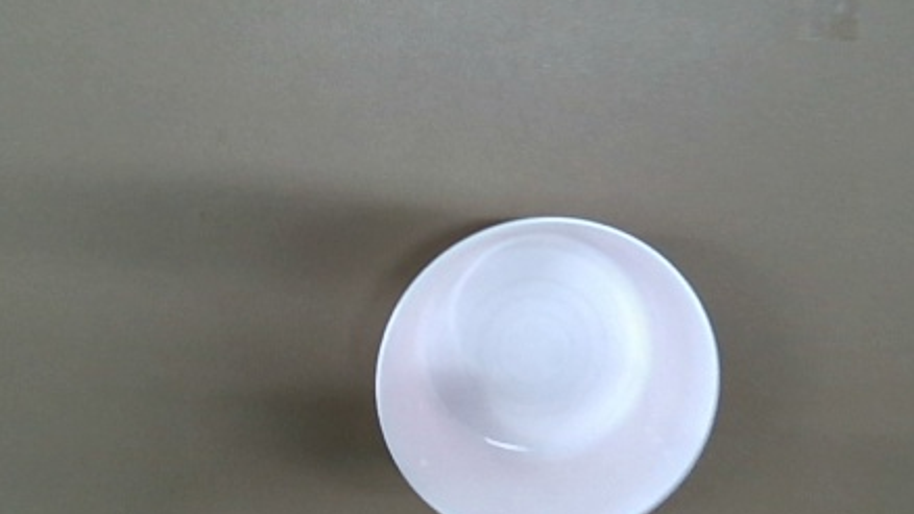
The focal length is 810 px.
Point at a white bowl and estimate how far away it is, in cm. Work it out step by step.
Location: (549, 362)
Edges: (376, 382), (716, 382)
Size in pixels = 716 - 376 = 340 px
Real size ≈ 12.1 cm
Depth = focal length · real size / size in pixels = 810 · 12.1 / 340 = 28.8 cm
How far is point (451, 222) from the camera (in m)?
0.310
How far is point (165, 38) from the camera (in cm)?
29.4
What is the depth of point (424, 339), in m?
0.317
